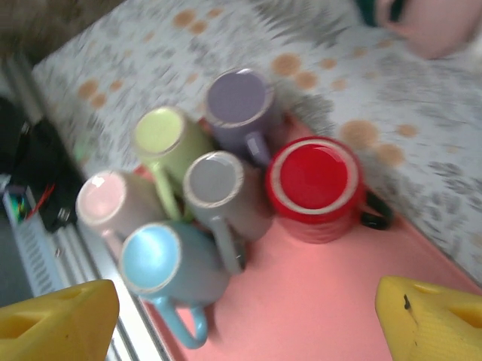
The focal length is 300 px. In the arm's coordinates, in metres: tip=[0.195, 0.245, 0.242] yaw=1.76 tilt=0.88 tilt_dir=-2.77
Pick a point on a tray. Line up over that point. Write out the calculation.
Tray: at (300, 304)
Spot straight below the gripper: (293, 304)
Error right in the picture ≈ 0.006 m
Error up in the picture ≈ 0.000 m
Picture right, in the arm's axes = (cos(yaw), sin(yaw)) = (cos(1.76), sin(1.76)) = (-0.188, 0.982)
Picture up, in the arm's axes = (-sin(yaw), cos(yaw)) = (-0.982, -0.188)
Move = error right · picture right + error up · picture up = 0.006 · (-0.188, 0.982) + 0.000 · (-0.982, -0.188) = (-0.001, 0.006) m
Target = tip + move = (0.195, 0.245) + (-0.001, 0.006) = (0.194, 0.251) m
Length of the move = √((-0.001)² + 0.006²) = 0.006 m
Lined up before the move (within 0.02 m)? 0.006 < 0.02, so yes
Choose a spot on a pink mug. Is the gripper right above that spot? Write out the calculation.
Pink mug: at (117, 202)
Spot straight below the gripper: (293, 304)
Error right in the picture ≈ -0.145 m
Error up in the picture ≈ 0.086 m
Picture right, in the arm's axes = (cos(yaw), sin(yaw)) = (cos(1.76), sin(1.76)) = (-0.188, 0.982)
Picture up, in the arm's axes = (-sin(yaw), cos(yaw)) = (-0.982, -0.188)
Move = error right · picture right + error up · picture up = -0.145 · (-0.188, 0.982) + 0.086 · (-0.982, -0.188) = (-0.057, -0.159) m
Target = tip + move = (0.195, 0.245) + (-0.057, -0.159) = (0.138, 0.086) m
Length of the move = √((-0.057)² + (-0.159)²) = 0.169 m
Lined up (within 0.02 m)? 0.169 ≥ 0.02, so no
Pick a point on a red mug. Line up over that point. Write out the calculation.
Red mug: at (318, 193)
Spot straight below the gripper: (293, 304)
Error right in the picture ≈ 0.033 m
Error up in the picture ≈ 0.083 m
Picture right, in the arm's axes = (cos(yaw), sin(yaw)) = (cos(1.76), sin(1.76)) = (-0.188, 0.982)
Picture up, in the arm's axes = (-sin(yaw), cos(yaw)) = (-0.982, -0.188)
Move = error right · picture right + error up · picture up = 0.033 · (-0.188, 0.982) + 0.083 · (-0.982, -0.188) = (-0.088, 0.017) m
Target = tip + move = (0.195, 0.245) + (-0.088, 0.017) = (0.107, 0.262) m
Length of the move = √((-0.088)² + 0.017²) = 0.090 m
Lined up before the move (within 0.02 m)? 0.090 ≥ 0.02, so no
